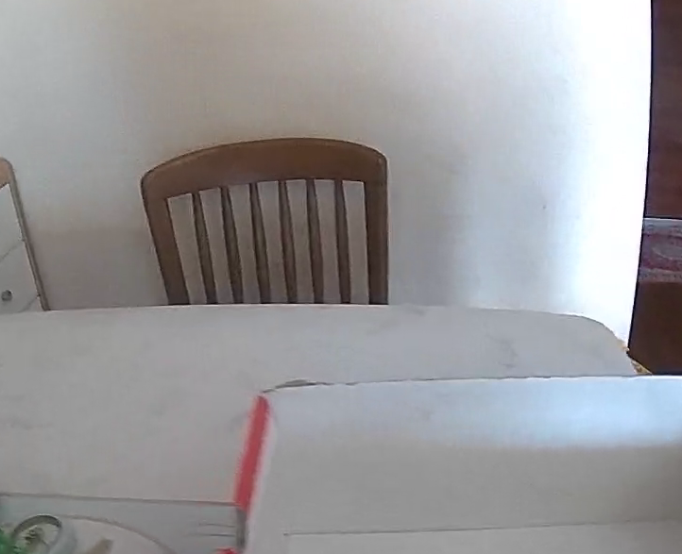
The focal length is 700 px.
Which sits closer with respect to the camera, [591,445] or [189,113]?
[591,445]

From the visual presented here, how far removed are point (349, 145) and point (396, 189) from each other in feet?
0.53

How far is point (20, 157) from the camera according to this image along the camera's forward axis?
1.39 meters

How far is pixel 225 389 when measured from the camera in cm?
59.6

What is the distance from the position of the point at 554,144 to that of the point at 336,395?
108.2 centimetres

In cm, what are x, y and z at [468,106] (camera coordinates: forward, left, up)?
(130.8, -24.3, 33.2)

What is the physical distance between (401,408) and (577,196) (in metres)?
1.10

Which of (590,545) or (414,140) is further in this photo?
(414,140)

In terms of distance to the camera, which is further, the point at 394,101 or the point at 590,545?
the point at 394,101

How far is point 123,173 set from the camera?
1.40 metres

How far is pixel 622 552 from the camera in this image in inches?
15.38

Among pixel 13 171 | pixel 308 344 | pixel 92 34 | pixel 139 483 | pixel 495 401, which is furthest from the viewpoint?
pixel 13 171

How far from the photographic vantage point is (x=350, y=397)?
387 millimetres

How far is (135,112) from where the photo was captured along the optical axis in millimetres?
1344

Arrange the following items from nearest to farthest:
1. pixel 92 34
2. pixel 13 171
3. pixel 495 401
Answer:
pixel 495 401 → pixel 92 34 → pixel 13 171

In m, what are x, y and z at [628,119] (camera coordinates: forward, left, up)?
(1.288, -0.564, 0.330)

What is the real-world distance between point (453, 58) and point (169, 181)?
57.7cm

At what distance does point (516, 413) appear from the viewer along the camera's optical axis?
0.39 meters

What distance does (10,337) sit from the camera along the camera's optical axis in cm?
72.7

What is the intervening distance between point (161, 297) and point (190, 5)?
25.07 inches

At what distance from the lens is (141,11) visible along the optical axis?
1.26 meters

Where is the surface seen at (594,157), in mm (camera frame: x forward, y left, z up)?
(1327, -502, 254)

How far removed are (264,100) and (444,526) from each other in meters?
1.06
